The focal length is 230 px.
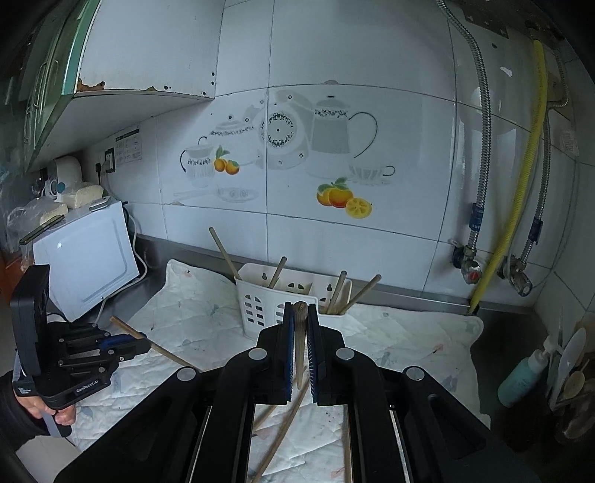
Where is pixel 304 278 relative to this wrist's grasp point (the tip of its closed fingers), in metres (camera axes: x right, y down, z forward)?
(0.013, 0.009, 0.281)

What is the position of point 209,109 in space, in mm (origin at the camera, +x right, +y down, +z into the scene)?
(-183, -303, 389)

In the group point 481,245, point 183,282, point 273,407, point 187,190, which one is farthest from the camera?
point 183,282

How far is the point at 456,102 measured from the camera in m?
0.24

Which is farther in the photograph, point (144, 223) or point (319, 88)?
point (144, 223)

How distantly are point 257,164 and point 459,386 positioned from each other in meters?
0.58

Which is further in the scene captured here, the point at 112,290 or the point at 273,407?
the point at 112,290

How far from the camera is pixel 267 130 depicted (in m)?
0.38

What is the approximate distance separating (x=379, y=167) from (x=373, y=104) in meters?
0.11

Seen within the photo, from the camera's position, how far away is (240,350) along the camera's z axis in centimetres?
40.7

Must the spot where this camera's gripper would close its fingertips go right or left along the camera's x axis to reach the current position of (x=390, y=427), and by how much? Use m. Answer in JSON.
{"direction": "right", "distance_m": 0.021}

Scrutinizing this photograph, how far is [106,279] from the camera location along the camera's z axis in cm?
48.2

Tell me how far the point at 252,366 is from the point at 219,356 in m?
0.38

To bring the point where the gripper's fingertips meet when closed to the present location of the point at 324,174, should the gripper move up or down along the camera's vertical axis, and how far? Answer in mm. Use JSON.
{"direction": "up", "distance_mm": 173}

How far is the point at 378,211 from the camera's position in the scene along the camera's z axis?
375 mm

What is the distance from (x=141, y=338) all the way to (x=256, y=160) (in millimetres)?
357

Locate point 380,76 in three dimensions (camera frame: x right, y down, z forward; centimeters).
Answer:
(13.7, -28.9, 27.3)

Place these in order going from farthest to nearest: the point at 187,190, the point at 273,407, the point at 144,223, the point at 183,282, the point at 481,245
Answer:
the point at 144,223, the point at 183,282, the point at 187,190, the point at 481,245, the point at 273,407

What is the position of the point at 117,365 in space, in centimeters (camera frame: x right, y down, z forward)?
(-18.1, 11.4, 15.7)

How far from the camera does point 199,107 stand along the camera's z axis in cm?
39.3

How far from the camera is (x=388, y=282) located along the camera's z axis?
425 millimetres

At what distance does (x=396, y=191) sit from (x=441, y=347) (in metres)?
0.34

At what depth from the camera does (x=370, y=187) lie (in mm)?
363

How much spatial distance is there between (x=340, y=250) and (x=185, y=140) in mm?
426

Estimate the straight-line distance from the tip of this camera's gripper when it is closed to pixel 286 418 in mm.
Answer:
268

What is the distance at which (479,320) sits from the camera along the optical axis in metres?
0.34
